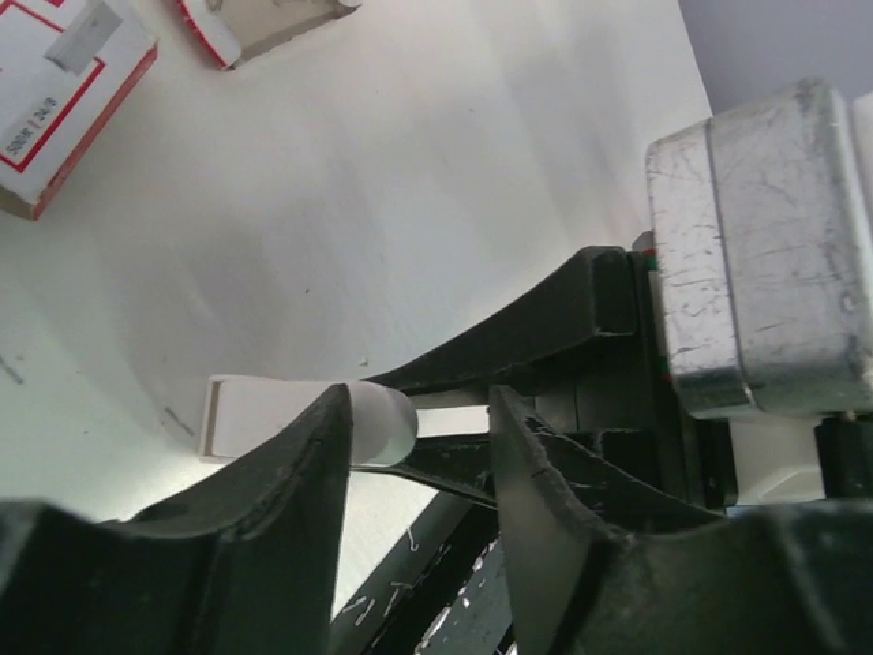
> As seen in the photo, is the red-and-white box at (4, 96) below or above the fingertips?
above
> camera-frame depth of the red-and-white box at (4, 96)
14.7 cm
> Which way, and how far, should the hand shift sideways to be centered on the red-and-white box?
left 10.5 cm
